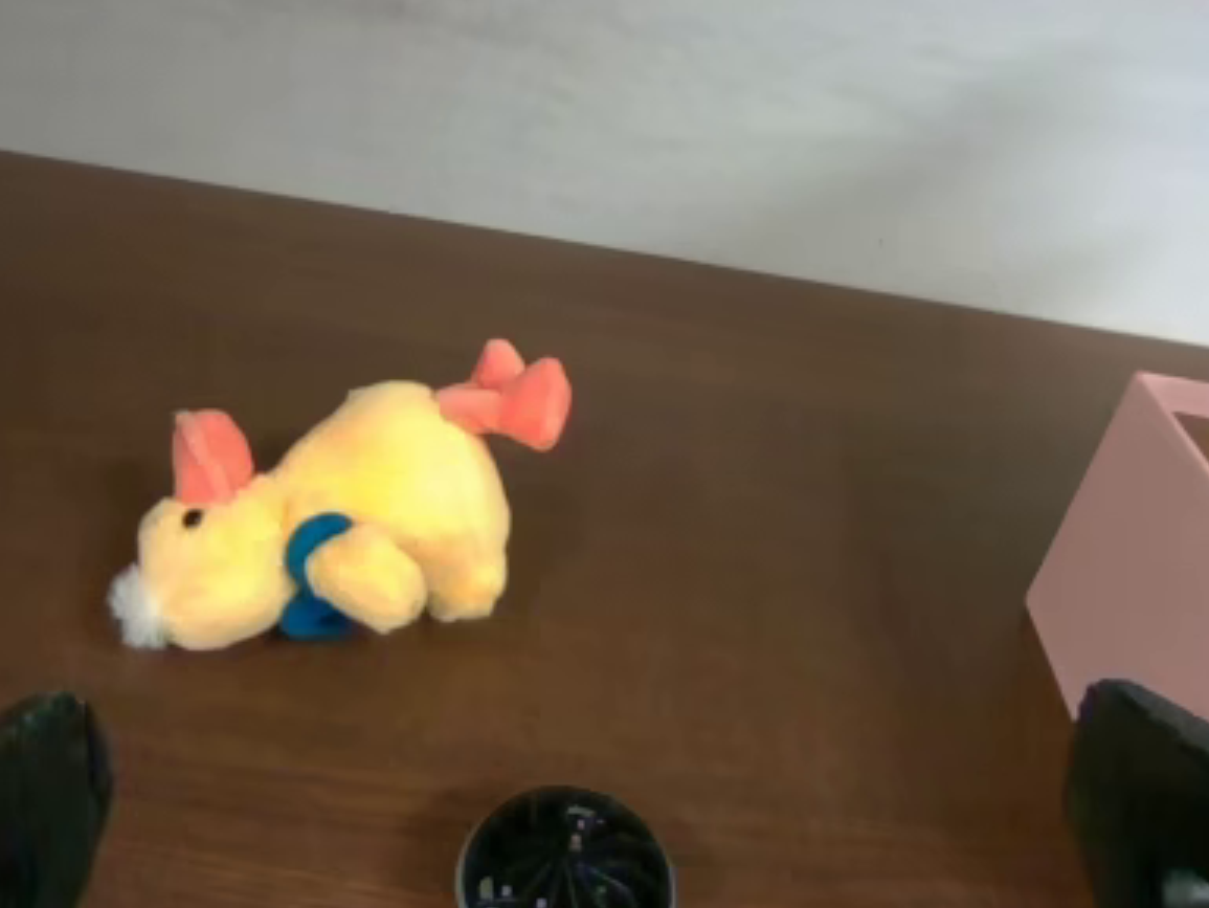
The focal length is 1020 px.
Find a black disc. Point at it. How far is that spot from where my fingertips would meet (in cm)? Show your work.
Where the fingertips would meet: pixel (587, 740), depth ≈ 9.5 cm
Black disc: pixel (566, 875), depth ≈ 23.2 cm
Forward = object depth − fingertip depth = 23.2 − 9.5 = 13.7 cm
Right of the fingertips ≈ -0.6 cm
Down from the fingertips ≈ 7.9 cm
Distance = √(forward² + right² + down²) = √(13.7² + (-0.6)² + 7.9²) = 15.8 cm
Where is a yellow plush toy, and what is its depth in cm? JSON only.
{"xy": [315, 548], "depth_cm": 29.2}
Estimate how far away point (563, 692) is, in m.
0.32
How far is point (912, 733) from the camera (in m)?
0.32
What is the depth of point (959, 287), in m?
0.63
